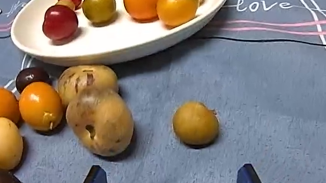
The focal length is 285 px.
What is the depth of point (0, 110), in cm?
19.0
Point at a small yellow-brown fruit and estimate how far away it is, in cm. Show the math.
Position in the image: (194, 123)
Opposite edges: (172, 124), (219, 124)
Size in the image = 219 - 172 = 47 px
Actual size ≈ 2.9 cm
Depth = focal length * actual size / size in the image = 285 * 2.9 / 47 = 17.6 cm
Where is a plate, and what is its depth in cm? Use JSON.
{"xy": [85, 56], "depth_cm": 21.5}
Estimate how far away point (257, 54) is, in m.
0.236
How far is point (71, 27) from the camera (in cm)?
27.9
